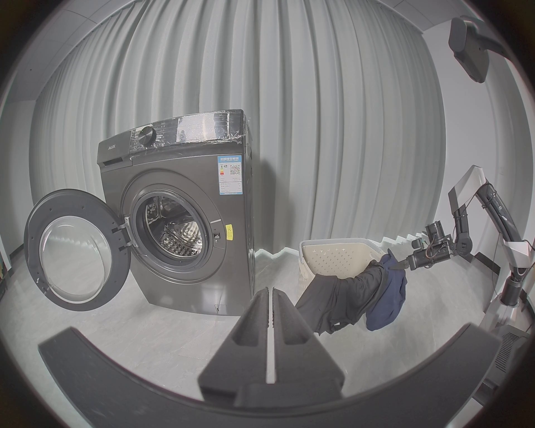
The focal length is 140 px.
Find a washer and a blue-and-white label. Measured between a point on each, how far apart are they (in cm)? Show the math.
Washer: pixel (175, 183), depth ≈ 39.8 cm
Blue-and-white label: pixel (229, 165), depth ≈ 38.3 cm
Difference in the image plane ≈ 18.4 cm
Depth difference = 39.8 - 38.3 = 1.5 cm
Straight-line distance = √(difference in the image plane² + depth difference²) = √(18.4² + 1.5²) = 18.5 cm
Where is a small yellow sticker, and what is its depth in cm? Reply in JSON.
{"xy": [229, 226], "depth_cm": 44.6}
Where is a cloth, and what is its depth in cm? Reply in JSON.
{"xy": [331, 303], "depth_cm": 41.0}
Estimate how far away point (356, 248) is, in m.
0.669
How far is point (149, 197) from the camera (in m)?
0.402
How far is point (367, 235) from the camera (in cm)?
117.3
